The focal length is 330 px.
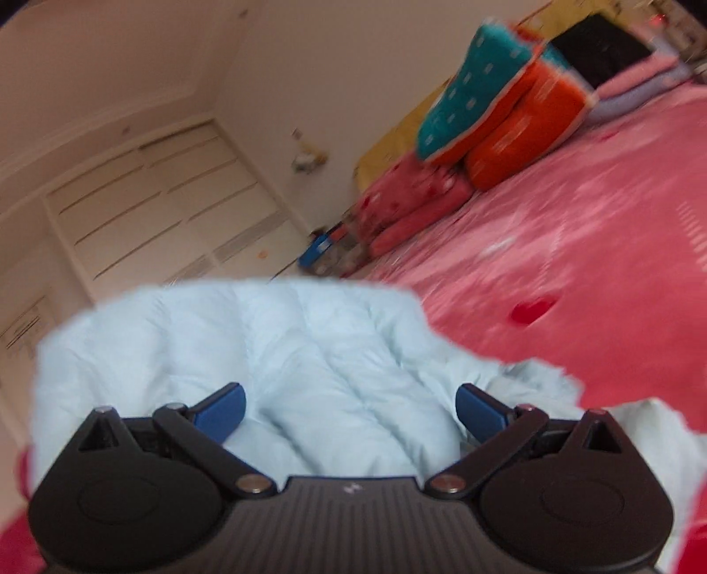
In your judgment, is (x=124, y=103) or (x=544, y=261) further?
(x=124, y=103)

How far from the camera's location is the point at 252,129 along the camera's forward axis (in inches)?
90.87

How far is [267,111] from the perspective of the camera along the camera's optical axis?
2119 millimetres

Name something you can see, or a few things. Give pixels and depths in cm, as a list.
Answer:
- pink bed cover [574, 230]: 39.0 cm

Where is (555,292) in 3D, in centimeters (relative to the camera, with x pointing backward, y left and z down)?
(-31.0, -21.3, -1.9)

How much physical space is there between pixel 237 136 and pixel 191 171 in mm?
525

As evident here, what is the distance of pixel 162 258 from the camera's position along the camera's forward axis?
1957 mm

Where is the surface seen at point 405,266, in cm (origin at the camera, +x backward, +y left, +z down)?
(-101.4, -15.2, -13.6)

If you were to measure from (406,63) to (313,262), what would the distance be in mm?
1523

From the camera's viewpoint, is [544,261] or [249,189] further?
[249,189]

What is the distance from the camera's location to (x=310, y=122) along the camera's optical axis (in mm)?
2009

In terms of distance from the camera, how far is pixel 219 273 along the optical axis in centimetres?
216.3

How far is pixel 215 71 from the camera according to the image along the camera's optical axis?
1.954m

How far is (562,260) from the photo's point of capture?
1.152 feet

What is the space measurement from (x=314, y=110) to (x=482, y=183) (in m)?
1.398

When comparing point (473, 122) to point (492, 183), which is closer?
point (473, 122)

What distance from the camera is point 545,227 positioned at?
47.2cm

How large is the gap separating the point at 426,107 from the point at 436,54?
0.323m
